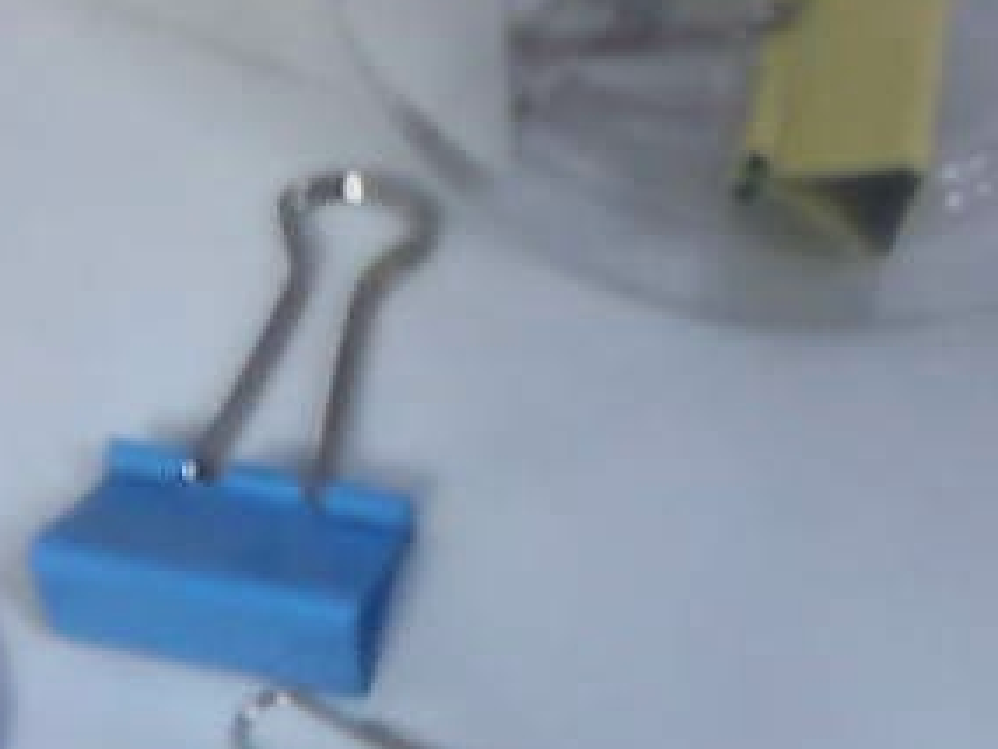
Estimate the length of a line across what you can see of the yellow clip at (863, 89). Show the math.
Actual span ≈ 1.4 cm
Opposite edges: (758, 71), (938, 103)
Apparent span = sqrt((938 - 758)^2 + (103 - 71)^2) = 183 px
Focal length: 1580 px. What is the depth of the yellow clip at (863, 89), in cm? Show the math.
Distance = focal length * actual span / apparent span = 1580 * 1.4 / 183 = 12.1 cm
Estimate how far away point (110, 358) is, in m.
0.14
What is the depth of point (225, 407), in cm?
13.5
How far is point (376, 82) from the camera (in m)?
0.15
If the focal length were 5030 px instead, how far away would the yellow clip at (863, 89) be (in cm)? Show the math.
Distance = focal length * actual span / apparent span = 5030 * 1.4 / 183 = 38.5 cm
